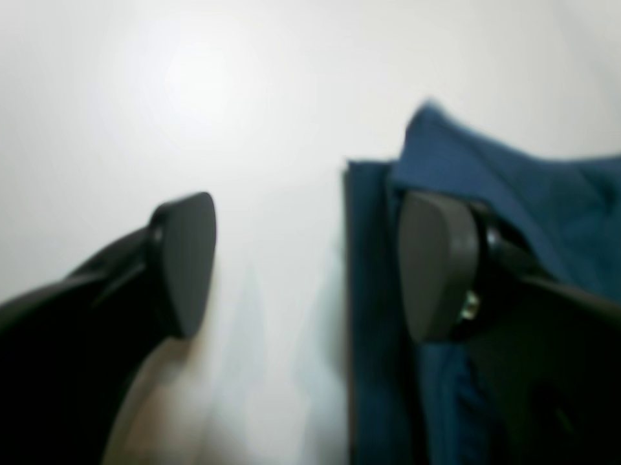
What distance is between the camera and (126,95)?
0.447 ft

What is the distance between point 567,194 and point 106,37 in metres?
0.21

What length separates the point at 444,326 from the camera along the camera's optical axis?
8.3 centimetres

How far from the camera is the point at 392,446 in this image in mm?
152

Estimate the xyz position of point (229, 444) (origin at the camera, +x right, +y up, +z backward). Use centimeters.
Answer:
(-3.4, -8.8, -14.5)

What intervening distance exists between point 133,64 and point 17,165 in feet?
0.18

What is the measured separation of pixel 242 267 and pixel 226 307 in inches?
0.69

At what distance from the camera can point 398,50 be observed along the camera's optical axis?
16.8 cm

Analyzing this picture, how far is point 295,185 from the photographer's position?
154 mm

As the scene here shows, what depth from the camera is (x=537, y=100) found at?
0.19 meters

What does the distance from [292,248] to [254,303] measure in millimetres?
28

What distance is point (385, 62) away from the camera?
0.545 ft

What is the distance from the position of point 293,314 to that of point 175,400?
0.189 ft

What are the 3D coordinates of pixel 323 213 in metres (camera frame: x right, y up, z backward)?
(0.006, 0.008, -0.157)

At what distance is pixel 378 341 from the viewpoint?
0.504 feet

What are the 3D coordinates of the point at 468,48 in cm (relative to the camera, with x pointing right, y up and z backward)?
(8.1, 9.4, -17.9)

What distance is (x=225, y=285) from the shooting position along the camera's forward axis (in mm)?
146

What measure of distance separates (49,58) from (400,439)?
0.681 ft
